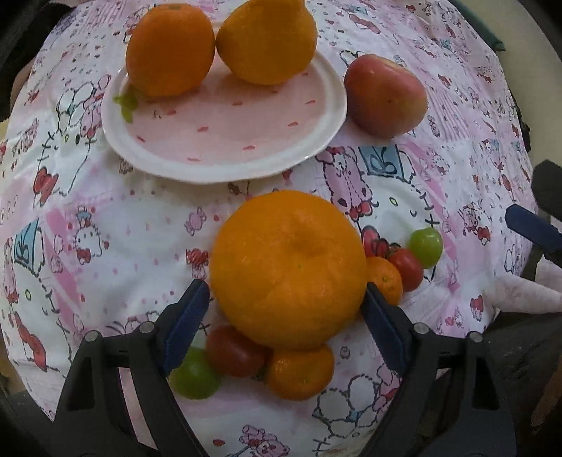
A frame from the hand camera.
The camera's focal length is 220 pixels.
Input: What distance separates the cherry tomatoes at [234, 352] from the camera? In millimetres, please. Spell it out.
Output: Ninety millimetres.
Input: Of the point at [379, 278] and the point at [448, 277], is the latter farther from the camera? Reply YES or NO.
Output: YES.
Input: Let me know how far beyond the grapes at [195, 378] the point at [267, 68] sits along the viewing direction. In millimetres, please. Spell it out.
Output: Thirty-six millimetres.
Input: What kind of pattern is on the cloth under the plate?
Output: Small printed figures and speckles
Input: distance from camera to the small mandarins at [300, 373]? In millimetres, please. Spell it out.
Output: Ninety-four millimetres.
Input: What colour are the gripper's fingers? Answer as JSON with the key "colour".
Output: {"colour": "black"}
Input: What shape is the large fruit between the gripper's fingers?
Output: It is round, like a ball.
